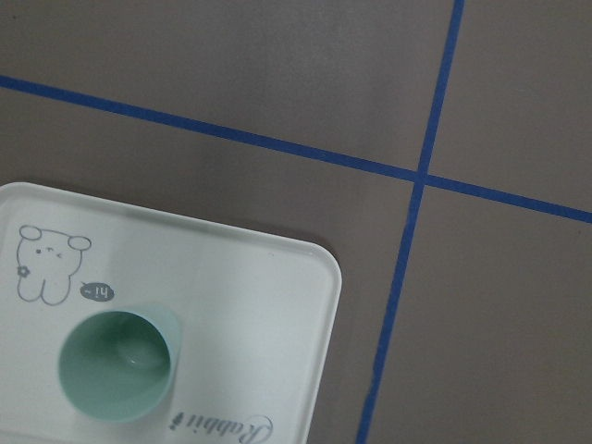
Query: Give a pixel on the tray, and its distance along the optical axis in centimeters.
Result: (260, 306), 37.6 cm
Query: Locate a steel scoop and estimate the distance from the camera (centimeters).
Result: I'd need a view that shows the steel scoop, and this one doesn't.
